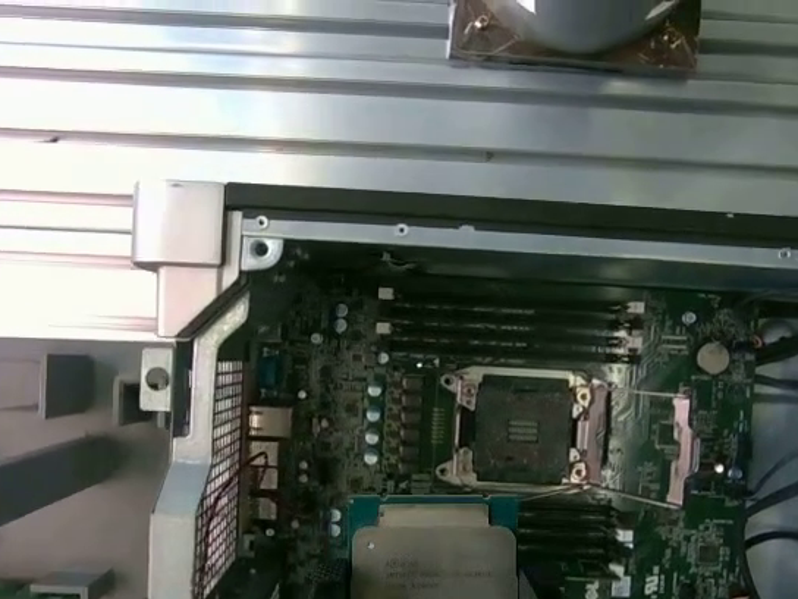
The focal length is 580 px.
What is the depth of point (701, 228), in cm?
20.7
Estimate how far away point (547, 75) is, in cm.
38.0
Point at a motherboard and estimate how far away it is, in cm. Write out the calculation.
Pixel: (594, 404)
Endpoints: (250, 440), (743, 473)
Size in pixels = sqrt((743 - 250)**2 + (473 - 440)**2) = 494 px
Physical size ~ 30.2 cm
Distance = focal length * physical size / size in pixels = 580 * 30.2 / 494 = 35.5 cm
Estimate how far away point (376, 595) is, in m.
0.15
